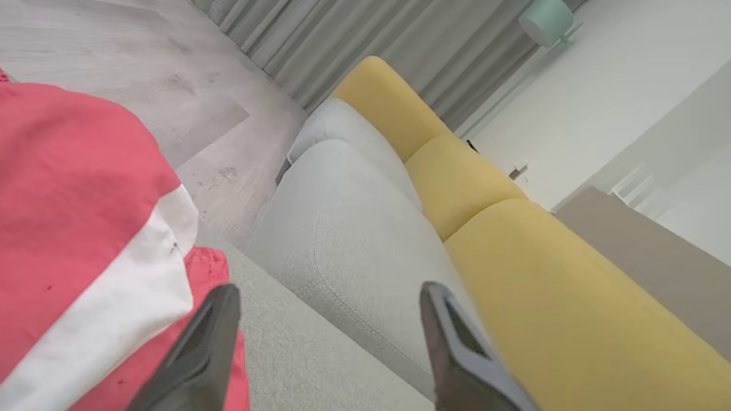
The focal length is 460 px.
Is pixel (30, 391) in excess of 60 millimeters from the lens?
yes
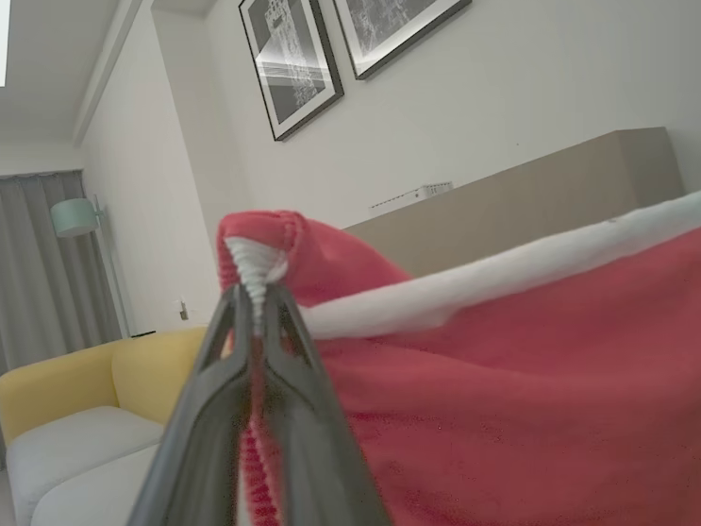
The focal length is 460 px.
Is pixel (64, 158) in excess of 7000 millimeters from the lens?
no
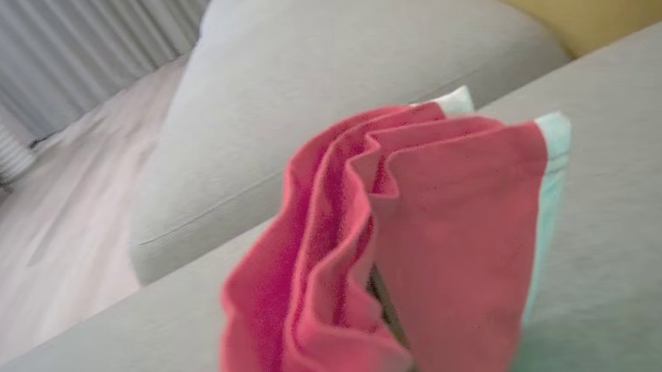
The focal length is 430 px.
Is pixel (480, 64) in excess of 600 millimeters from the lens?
no
